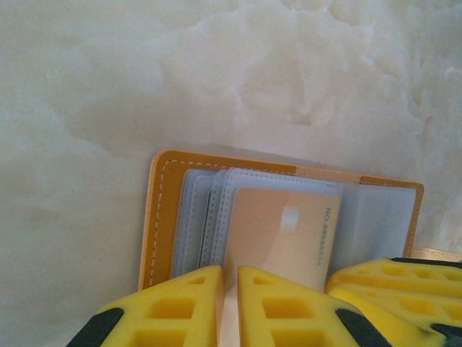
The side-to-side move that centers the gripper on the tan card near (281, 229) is 0.020 meters to the right.
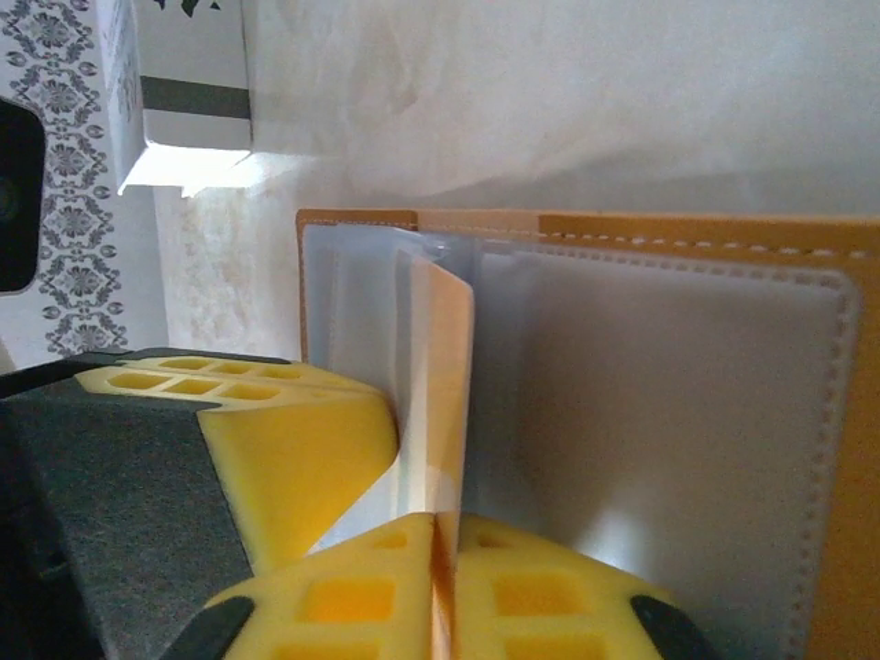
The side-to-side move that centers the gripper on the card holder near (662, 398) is 0.030 meters to the right.
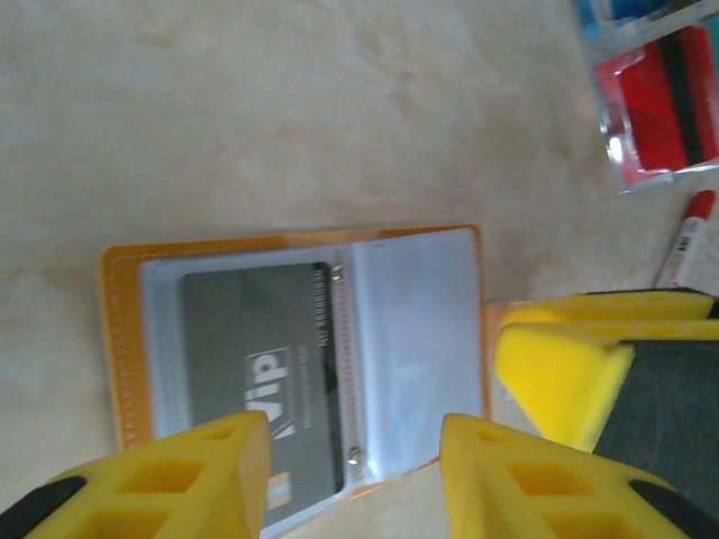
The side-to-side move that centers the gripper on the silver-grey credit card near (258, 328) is 0.031 meters to the left.
